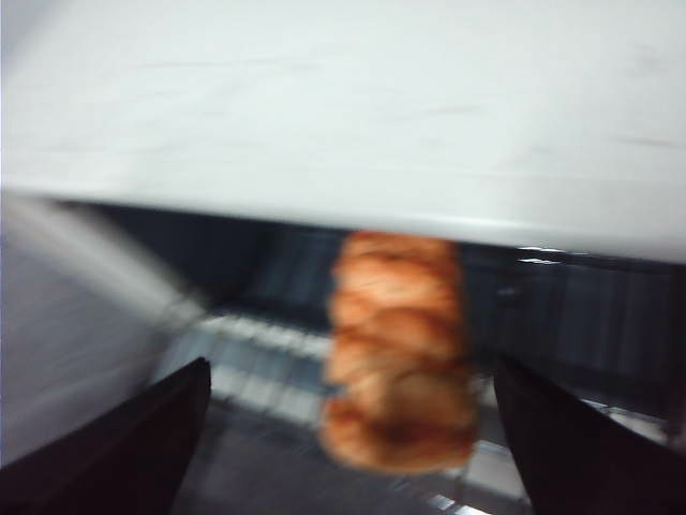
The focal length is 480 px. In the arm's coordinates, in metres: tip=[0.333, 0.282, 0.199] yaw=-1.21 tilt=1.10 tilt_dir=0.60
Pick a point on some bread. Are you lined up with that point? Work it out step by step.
Bread: at (418, 447)
Spot straight below the gripper: (409, 426)
Offset right in the picture ≈ 0.001 m
Offset up in the picture ≈ -0.006 m
Picture right, in the arm's axes = (cos(yaw), sin(yaw)) = (cos(-1.21), sin(-1.21)) = (0.353, -0.936)
Picture up, in the arm's axes = (-sin(yaw), cos(yaw)) = (0.936, 0.353)
Move = offset right · picture right + offset up · picture up = 0.001 · (0.353, -0.936) + (-0.006) · (0.936, 0.353) = (-0.005, -0.003) m
Goal = tip + move = (0.333, 0.282) + (-0.005, -0.003) = (0.328, 0.279) m
Length of the move = √((-0.005)² + (-0.003)²) = 0.006 m
Lined up (within 0.02 m)? 0.006 < 0.02, so yes
